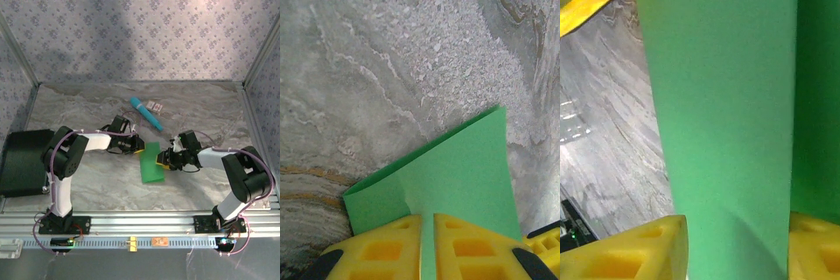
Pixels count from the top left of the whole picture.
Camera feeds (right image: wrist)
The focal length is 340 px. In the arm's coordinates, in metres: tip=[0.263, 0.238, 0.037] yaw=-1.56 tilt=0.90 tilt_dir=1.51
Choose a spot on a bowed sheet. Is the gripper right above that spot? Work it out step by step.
Bowed sheet: pixel (727, 108)
Spot straight below the gripper: (777, 202)
Gap right in the image ≈ -0.026 m
Gap up in the image ≈ 0.022 m
Image right, in the arm's axes = (cos(yaw), sin(yaw)) = (cos(-1.56), sin(-1.56)) = (0.011, -1.000)
Image up, in the arm's axes = (-sin(yaw), cos(yaw)) = (1.000, 0.011)
Move = gap right * image right + gap up * image up = -0.026 * (0.011, -1.000) + 0.022 * (1.000, 0.011) = (0.022, 0.026) m
Goal = tip + move = (0.263, 0.238) + (0.022, 0.026) = (0.285, 0.264) m
Length of the move = sqrt(0.022^2 + 0.026^2) = 0.034 m
Lined up (within 0.02 m)? 0.034 >= 0.02, so no
